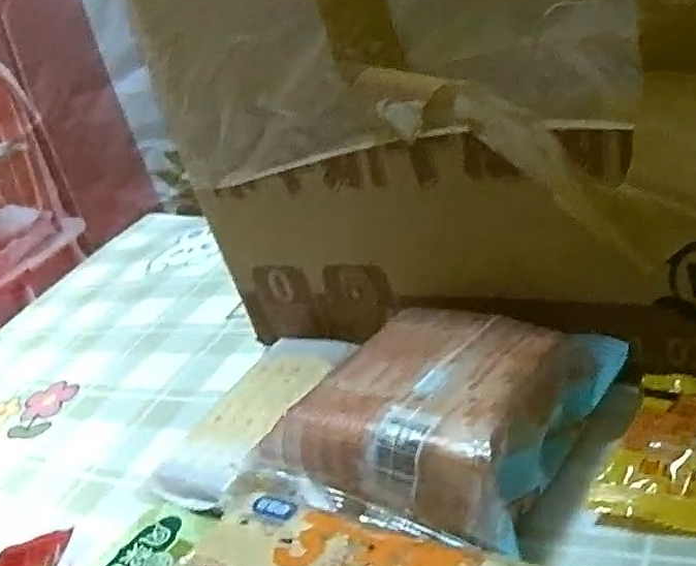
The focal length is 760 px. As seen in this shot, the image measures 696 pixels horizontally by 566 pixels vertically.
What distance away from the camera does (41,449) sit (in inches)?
15.60

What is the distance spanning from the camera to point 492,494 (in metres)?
0.212

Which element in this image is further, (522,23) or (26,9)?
(26,9)

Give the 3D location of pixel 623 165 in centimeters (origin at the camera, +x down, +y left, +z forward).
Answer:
(-4.0, -8.9, 23.9)

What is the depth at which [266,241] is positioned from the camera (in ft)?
1.162

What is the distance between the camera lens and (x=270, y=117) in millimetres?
311

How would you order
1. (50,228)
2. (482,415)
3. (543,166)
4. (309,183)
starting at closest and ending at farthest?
(482,415) < (543,166) < (309,183) < (50,228)

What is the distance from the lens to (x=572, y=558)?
0.220 meters

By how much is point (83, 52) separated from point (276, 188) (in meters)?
0.795

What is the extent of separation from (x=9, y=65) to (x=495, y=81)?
2.908 ft

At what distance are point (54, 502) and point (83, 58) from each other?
0.804m

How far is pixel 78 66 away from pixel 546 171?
900 mm

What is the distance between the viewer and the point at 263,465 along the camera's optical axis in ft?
0.860

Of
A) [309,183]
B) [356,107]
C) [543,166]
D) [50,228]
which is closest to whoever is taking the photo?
[543,166]

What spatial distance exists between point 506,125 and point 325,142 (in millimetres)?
77

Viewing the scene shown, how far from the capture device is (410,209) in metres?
0.299

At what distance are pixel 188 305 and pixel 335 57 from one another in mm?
259

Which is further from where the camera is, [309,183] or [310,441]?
[309,183]

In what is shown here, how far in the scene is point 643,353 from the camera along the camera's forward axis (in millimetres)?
273

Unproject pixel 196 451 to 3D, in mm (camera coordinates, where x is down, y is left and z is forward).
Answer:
(67, 63, 306)

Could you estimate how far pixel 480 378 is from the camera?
248 millimetres

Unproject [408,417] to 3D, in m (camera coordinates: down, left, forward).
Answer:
(0.042, -0.019, 0.236)

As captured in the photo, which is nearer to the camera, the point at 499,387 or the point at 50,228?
the point at 499,387
